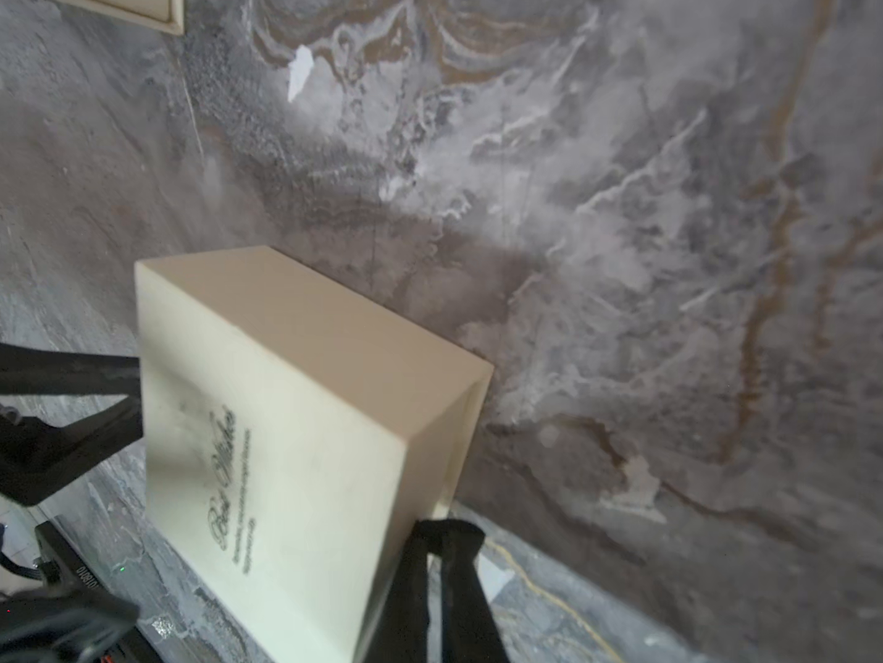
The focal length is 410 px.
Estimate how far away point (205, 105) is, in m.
0.127
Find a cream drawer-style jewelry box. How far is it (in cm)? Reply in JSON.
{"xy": [311, 404], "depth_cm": 7.4}
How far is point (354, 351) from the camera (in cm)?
8.6
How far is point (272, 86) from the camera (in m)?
0.110
